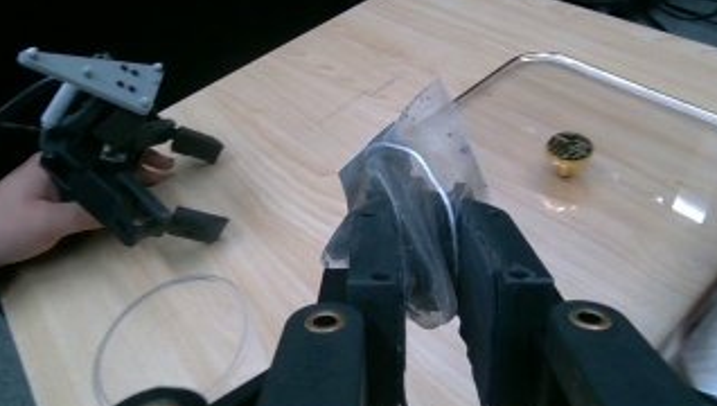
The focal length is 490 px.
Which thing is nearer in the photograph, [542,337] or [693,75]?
[542,337]

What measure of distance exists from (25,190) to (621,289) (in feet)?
1.338

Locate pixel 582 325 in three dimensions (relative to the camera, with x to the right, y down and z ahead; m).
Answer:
(0.031, 0.017, 0.067)

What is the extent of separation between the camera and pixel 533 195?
357 mm

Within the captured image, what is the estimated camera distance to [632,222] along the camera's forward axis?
0.326 meters

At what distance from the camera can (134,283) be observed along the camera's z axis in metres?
0.370

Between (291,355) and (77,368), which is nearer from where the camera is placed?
(291,355)

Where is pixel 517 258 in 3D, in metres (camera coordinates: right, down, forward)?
(0.027, 0.009, 0.081)

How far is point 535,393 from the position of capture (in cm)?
7.7

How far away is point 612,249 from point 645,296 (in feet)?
0.125

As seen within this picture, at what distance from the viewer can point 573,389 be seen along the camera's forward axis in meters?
0.060

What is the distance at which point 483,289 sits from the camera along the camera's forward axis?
82 mm

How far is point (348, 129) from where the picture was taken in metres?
0.448

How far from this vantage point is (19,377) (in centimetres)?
111.7

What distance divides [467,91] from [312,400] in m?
0.428

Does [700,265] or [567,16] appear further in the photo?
[567,16]

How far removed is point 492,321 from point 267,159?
1.252 ft

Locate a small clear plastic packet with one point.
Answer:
[415, 177]
